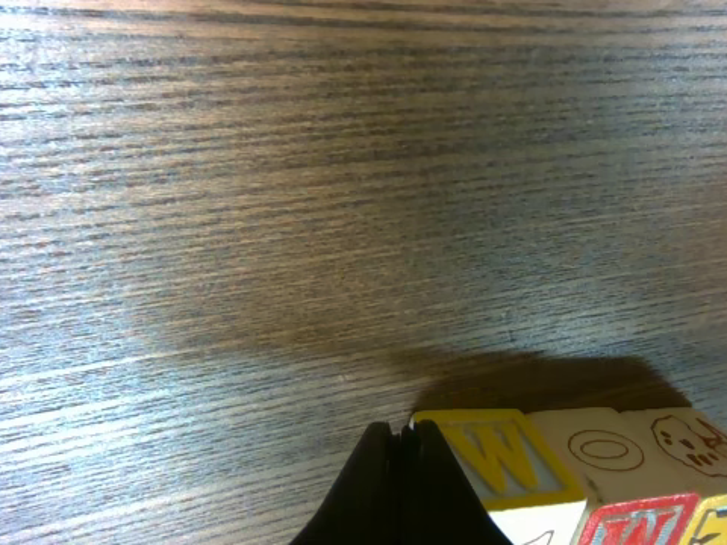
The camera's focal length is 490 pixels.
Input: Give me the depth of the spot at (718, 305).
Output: 0.121 meters.
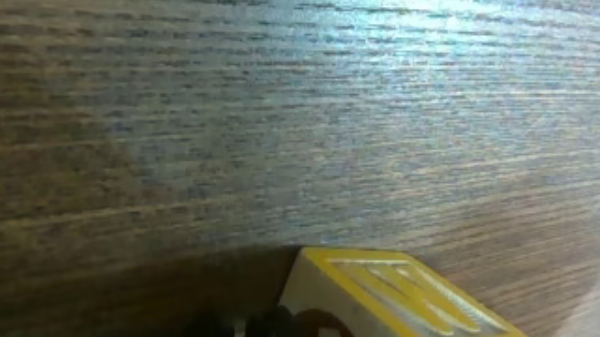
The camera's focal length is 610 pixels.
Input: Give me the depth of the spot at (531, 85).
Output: 0.127 meters.
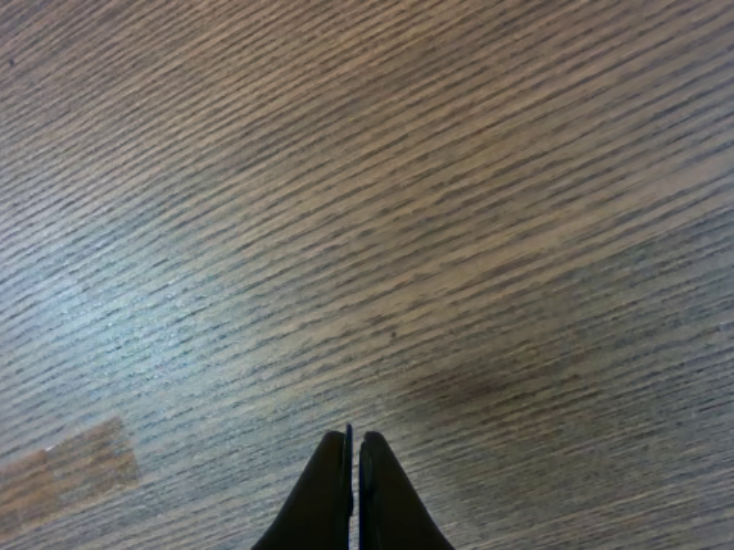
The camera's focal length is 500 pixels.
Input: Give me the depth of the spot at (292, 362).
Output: 0.118 meters.
